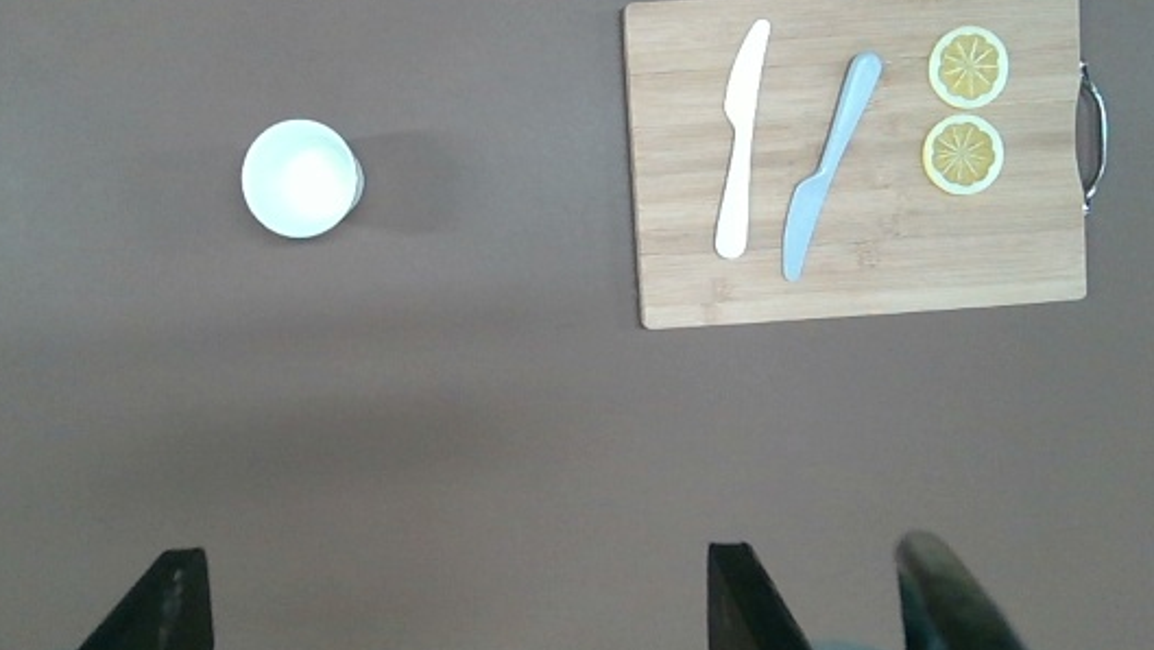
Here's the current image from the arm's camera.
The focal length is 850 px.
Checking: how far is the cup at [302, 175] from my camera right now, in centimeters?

56.5 centimeters.

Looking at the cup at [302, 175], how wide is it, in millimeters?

75 millimeters.

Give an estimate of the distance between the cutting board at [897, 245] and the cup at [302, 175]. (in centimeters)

43.6 centimeters.

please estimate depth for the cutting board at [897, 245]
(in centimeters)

62.8 centimeters.

